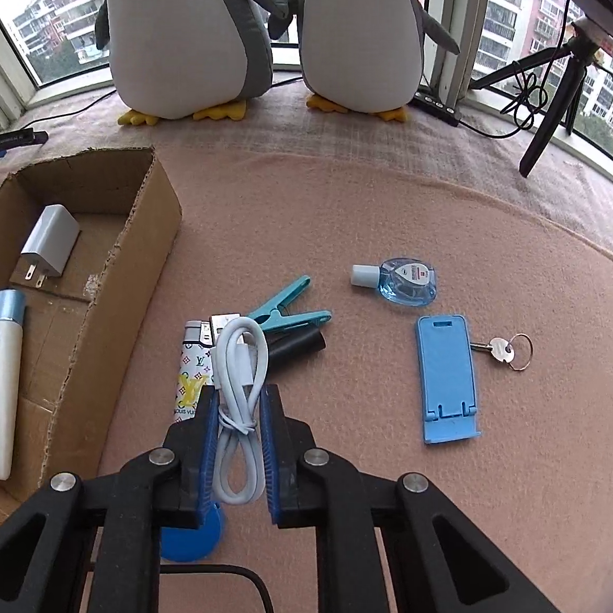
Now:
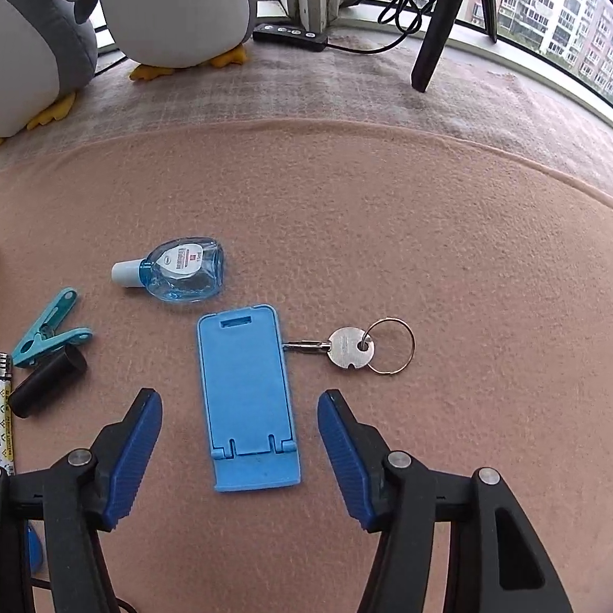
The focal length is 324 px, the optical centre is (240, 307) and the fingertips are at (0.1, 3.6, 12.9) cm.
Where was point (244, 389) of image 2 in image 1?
[449, 369]
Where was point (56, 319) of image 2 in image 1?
[287, 301]
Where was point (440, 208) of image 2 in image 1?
[540, 269]
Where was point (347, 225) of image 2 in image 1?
[494, 271]
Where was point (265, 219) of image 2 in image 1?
[449, 257]
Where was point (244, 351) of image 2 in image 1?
[447, 345]
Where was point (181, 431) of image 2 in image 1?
[402, 401]
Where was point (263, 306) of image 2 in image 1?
[457, 316]
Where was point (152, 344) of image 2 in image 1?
[381, 334]
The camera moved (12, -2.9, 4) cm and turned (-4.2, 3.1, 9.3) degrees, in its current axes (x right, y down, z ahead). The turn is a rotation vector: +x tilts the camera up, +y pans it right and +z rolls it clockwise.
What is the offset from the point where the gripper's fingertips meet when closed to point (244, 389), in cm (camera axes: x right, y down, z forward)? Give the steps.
Same point in image 1: (449, 369)
Lens distortion: too large to triangulate
Depth by eye: about 13.3 cm
Right of the camera = (x - centre x) * depth / focal length = (244 - 240) * 13.3 / 324 = 0.2 cm
Down from the camera = (y - centre y) * depth / focal length = (389 - 307) * 13.3 / 324 = 3.4 cm
Offset = (right, down, depth) - fingertips = (0.2, 3.4, 13.3) - (0.1, 3.6, 12.9) = (0.1, -0.2, 0.4) cm
If I closed now, would that point be between the fingertips? yes
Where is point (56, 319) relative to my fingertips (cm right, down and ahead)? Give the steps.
Same point in image 1: (287, 301)
Lens distortion: too large to triangulate
Depth by eye: about 15.8 cm
Right of the camera: about -10.2 cm
Down from the camera: about 0.7 cm
Offset = (right, down, depth) - fingertips = (-10.2, 0.7, 15.8) - (0.1, 3.6, 12.9) = (-10.3, -2.9, 2.9) cm
If I closed now, would that point be between the fingertips? no
